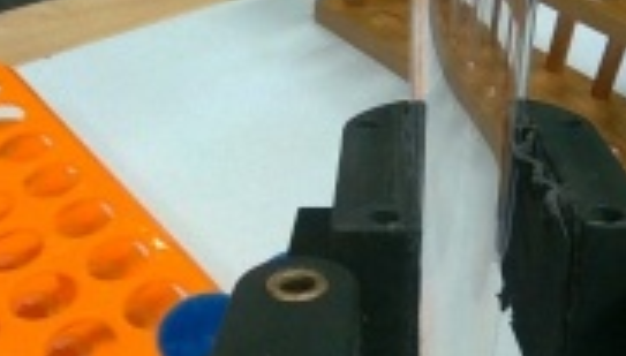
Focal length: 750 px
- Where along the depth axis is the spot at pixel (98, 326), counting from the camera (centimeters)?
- 21.4 cm.
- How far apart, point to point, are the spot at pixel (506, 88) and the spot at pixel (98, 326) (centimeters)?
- 16.9 cm.
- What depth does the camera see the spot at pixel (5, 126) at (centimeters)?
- 28.4 cm.
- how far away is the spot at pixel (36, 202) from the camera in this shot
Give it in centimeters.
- 25.0 cm.
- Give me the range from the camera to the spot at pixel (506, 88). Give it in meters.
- 0.071 m.
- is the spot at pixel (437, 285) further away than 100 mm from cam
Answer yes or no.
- No.
